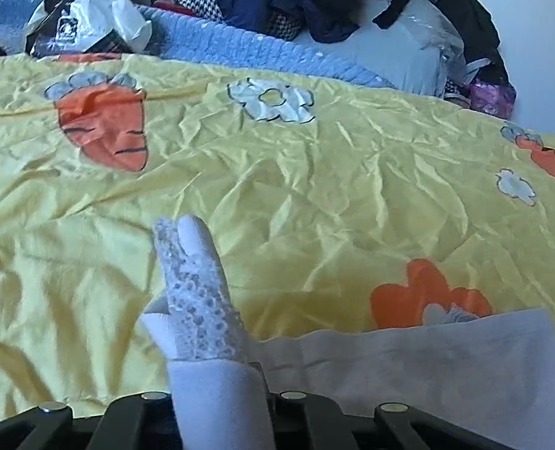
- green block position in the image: No green block visible
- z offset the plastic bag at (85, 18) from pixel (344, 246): 9.3in
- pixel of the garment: (445, 364)
